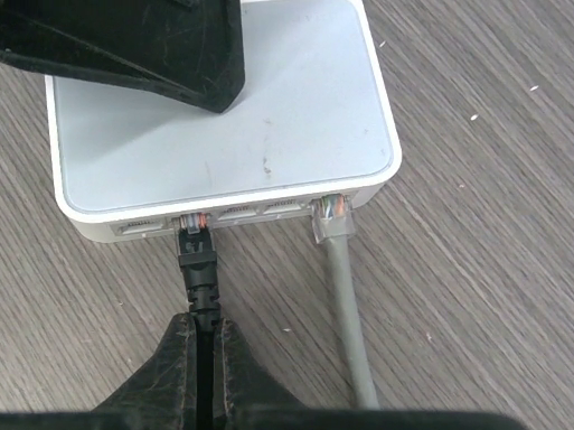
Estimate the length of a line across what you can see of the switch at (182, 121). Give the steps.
Actual size ≈ 10.1 cm
Endpoints: (50, 141), (385, 91)
Size in the image = √((385 - 50)² + (141 - 91)²) = 339 px
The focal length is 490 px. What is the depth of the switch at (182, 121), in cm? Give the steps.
Depth = focal length · actual size / size in the image = 490 · 10.1 / 339 = 14.6 cm
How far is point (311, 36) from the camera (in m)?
0.15
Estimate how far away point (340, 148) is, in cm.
14.1
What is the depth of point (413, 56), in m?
0.18
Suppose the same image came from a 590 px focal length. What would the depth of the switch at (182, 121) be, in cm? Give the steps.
Depth = focal length · actual size / size in the image = 590 · 10.1 / 339 = 17.6 cm
